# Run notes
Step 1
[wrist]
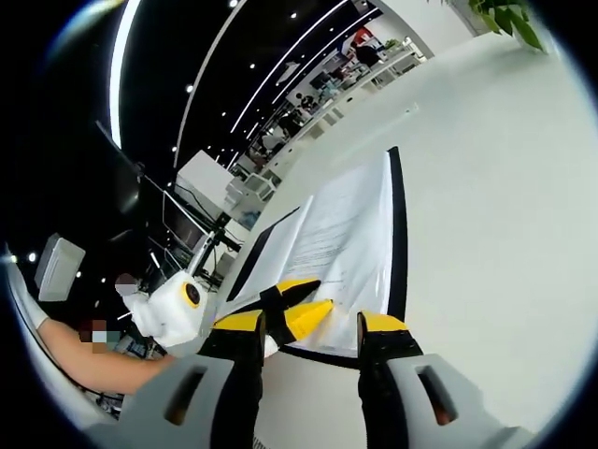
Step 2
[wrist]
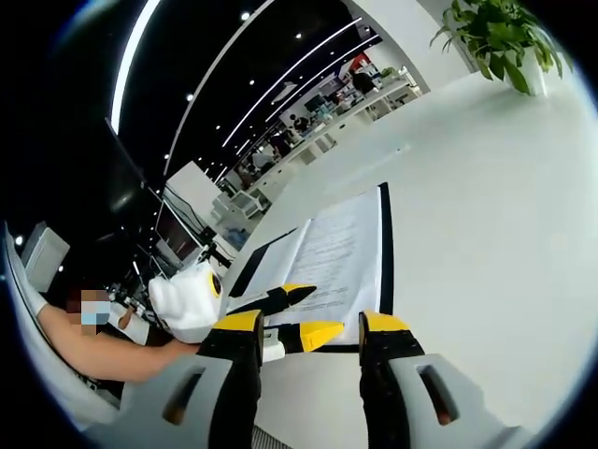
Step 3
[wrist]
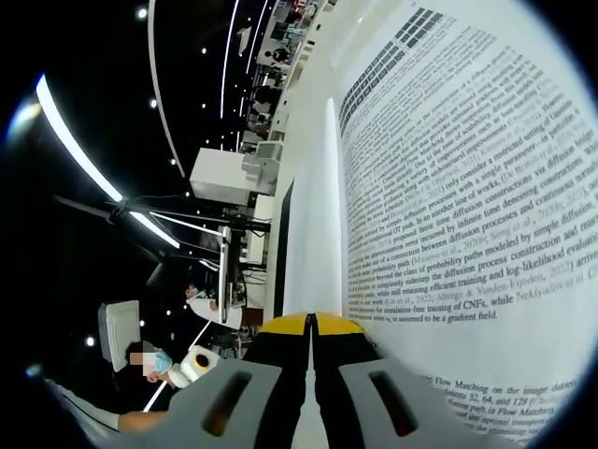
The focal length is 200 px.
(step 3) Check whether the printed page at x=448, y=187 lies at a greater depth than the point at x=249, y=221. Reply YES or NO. NO
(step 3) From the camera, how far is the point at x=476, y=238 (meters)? 0.039
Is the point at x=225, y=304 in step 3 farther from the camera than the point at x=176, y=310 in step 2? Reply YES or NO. YES
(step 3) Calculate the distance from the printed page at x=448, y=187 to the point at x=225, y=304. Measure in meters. 0.533
